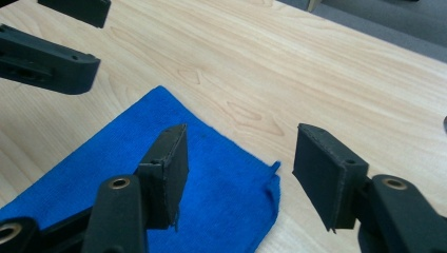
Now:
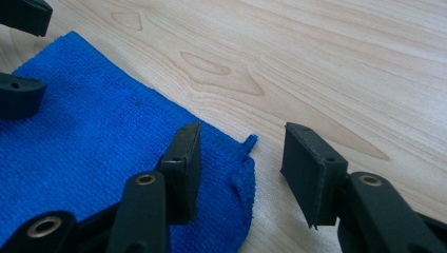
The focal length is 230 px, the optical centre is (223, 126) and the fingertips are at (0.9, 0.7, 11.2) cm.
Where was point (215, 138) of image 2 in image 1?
[254, 162]
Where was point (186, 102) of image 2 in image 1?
[232, 137]
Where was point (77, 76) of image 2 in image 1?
[164, 115]
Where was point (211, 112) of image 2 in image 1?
[249, 144]
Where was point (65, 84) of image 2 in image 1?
[158, 120]
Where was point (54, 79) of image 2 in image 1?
[152, 117]
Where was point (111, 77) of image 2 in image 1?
[185, 117]
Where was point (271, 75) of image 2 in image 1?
[289, 122]
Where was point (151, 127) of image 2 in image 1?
[213, 152]
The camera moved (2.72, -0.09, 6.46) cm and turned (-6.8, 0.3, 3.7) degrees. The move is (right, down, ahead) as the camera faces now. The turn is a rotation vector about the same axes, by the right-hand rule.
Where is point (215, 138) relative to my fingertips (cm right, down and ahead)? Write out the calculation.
Match in image 1: (254, 162)
Lens distortion: small
Without the rotation = (254, 162) rotated by (6.8, -0.3, -3.7) degrees = (254, 132)
Shift in x = 254 − 215 = 39 px
Pixels from centre = 254 − 223 = 31 px
Depth = (focal length × move right − pixels from centre × move ahead) ÷ shift = (230 × 2.72 − 31 × 6.46) ÷ 39 = (625.6 − 200.26) ÷ 39 = 425.34 ÷ 39 = 10.9 cm
Right of the camera = (x − centre x) × depth ÷ focal length = (215 − 223) × 10.9 ÷ 230 = -0.4 cm
Down from the camera = (y − centre y) × depth ÷ focal length = (138 − 126) × 10.9 ÷ 230 = 0.6 cm
Offset = (right, down, depth) − fingertips = (-0.4, 0.6, 10.9) − (0.9, 0.7, 11.2) = (-1.3, -0.1, -0.3) cm
Is that point where the fingertips would close? yes
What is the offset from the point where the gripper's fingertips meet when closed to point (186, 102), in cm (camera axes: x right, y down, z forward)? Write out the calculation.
Match in image 1: (232, 137)
Lens distortion: small
Without the rotation = (232, 137) rotated by (6.8, -0.3, -3.7) degrees = (231, 109)
Shift in x = 231 − 186 = 45 px
Pixels from centre = 231 − 223 = 8 px
Depth = (focal length × move right − pixels from centre × move ahead) ÷ shift = (230 × 2.72 − 8 × 6.46) ÷ 45 = (625.6 − 51.68) ÷ 45 = 573.92 ÷ 45 = 12.8 cm
Right of the camera = (x − centre x) × depth ÷ focal length = (186 − 223) × 12.8 ÷ 230 = -2.1 cm
Down from the camera = (y − centre y) × depth ÷ focal length = (102 − 126) × 12.8 ÷ 230 = -1.3 cm
Offset = (right, down, depth) − fingertips = (-2.1, -1.3, 12.8) − (0.9, 0.7, 11.2) = (-3.0, -2.0, 1.6) cm
Is that point where the fingertips would close? no
